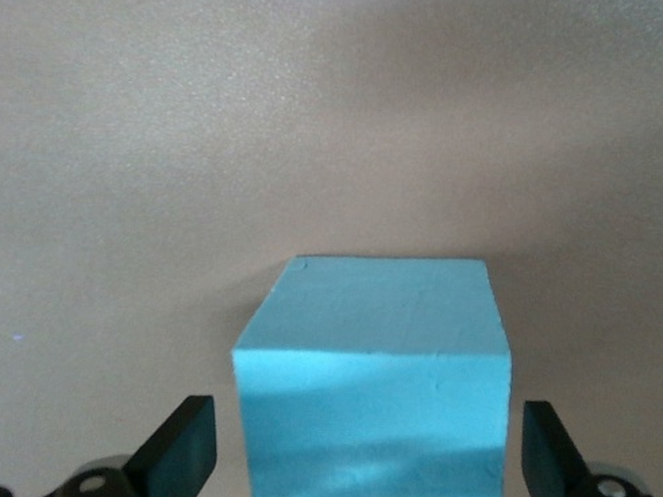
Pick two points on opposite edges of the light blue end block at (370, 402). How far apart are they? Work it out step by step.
Physical size: about 6.0 cm
Edge pixels: (241, 402), (507, 402)
Size in pixels = 507 - 241 = 266 px
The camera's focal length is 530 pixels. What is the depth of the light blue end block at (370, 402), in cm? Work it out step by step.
Depth = focal length * physical size / size in pixels = 530 * 6.0 / 266 = 12.0 cm
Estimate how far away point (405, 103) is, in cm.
15.3
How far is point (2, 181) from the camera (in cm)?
16.4
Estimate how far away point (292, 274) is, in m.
0.15
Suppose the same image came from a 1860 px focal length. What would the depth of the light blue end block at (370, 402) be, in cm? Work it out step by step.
Depth = focal length * physical size / size in pixels = 1860 * 6.0 / 266 = 42.0 cm
